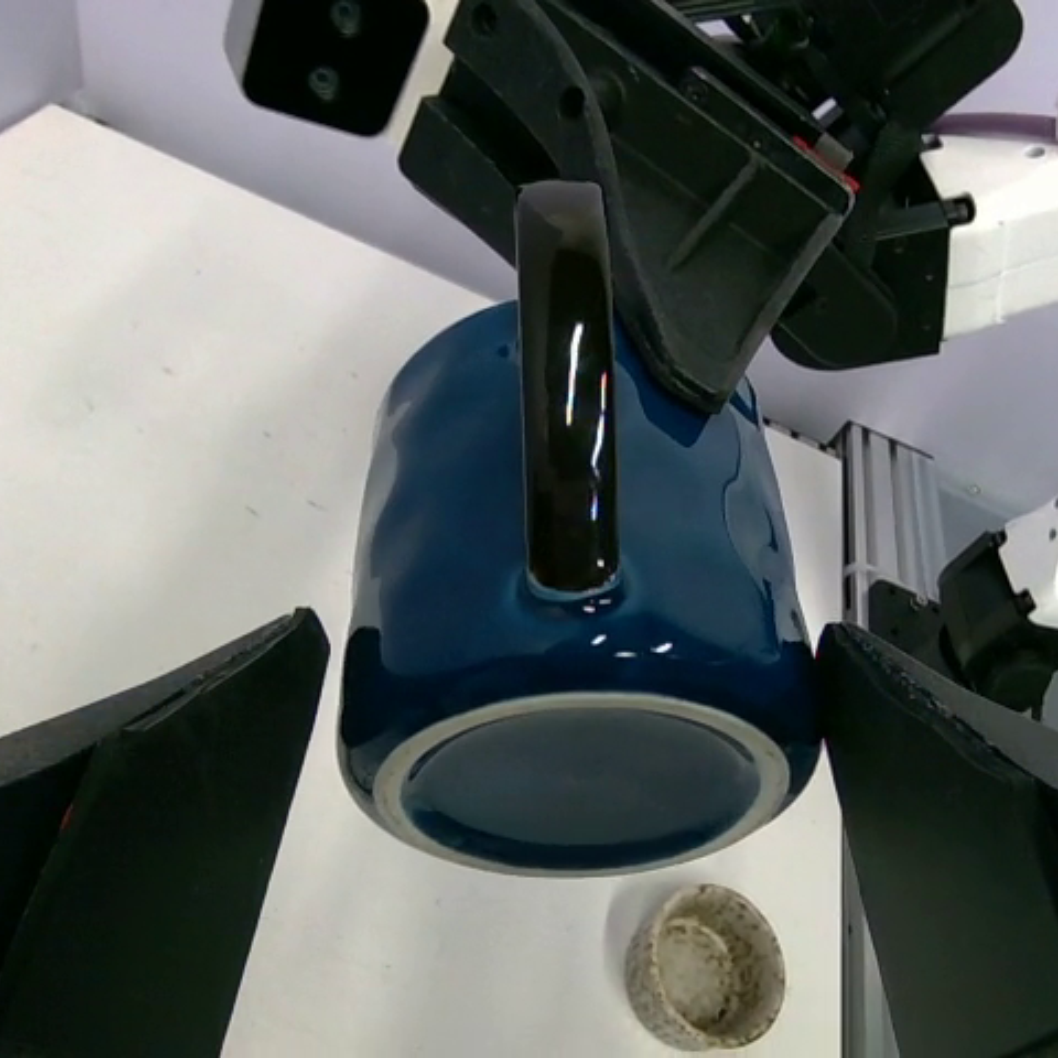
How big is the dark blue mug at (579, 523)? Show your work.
Physical size: about 12.1 cm
Edge pixels: (579, 184), (579, 873)
Apparent size = 873 - 184 = 689 px
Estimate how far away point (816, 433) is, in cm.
81.6
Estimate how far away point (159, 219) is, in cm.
62.1
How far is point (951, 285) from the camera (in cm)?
30.1
